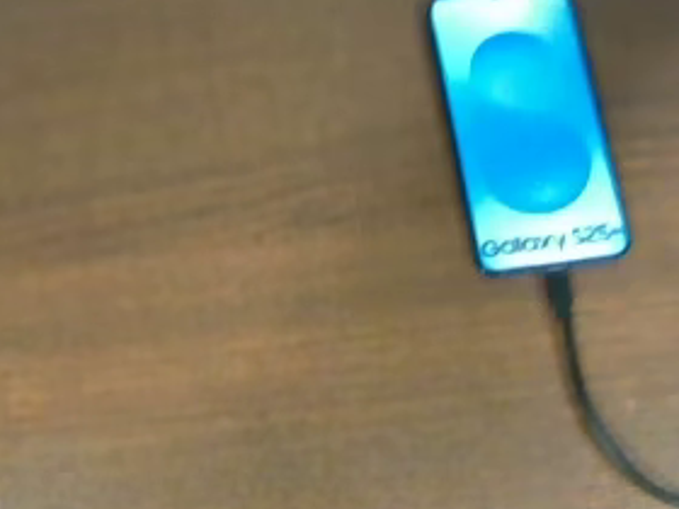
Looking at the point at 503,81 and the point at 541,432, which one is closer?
the point at 541,432

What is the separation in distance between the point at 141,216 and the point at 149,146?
41mm

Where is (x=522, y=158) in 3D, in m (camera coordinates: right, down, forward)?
(0.091, -0.049, 0.429)

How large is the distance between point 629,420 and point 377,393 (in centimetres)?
12.1

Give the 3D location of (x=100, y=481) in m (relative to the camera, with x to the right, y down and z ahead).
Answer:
(-0.119, 0.114, 0.376)

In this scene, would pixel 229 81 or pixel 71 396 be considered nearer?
pixel 71 396

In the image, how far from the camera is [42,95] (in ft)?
1.406

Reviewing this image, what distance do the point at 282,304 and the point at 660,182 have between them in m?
0.205

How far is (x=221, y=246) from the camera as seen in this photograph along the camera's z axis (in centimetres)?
41.3

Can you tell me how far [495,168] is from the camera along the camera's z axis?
0.427 meters

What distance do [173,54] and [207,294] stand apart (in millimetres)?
140

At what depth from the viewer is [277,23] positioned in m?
0.450

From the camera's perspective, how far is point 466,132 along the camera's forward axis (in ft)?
1.415

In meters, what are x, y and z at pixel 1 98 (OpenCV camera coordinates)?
(-0.192, -0.090, 0.426)

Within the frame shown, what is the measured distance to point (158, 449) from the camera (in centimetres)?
38.3

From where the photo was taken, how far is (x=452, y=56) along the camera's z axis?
0.443 meters

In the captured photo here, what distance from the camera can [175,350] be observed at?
39.7cm

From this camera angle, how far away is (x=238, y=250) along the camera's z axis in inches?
16.28

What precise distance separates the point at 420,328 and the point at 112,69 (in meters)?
0.222

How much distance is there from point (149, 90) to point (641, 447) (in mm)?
312

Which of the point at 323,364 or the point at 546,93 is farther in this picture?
the point at 546,93
